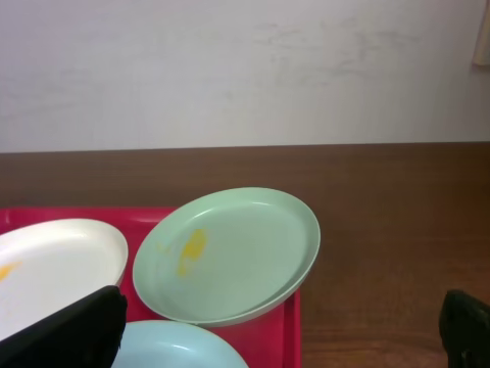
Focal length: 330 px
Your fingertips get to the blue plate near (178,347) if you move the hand 8.0 cm to the left, 15.1 cm down and 10.8 cm forward.
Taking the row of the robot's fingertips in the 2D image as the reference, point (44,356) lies below it.
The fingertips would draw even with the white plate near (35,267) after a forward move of 20.5 cm.
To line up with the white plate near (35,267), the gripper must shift left.
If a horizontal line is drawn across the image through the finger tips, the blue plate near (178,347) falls below it.
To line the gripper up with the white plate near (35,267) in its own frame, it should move 26.1 cm to the left and 15.4 cm down.
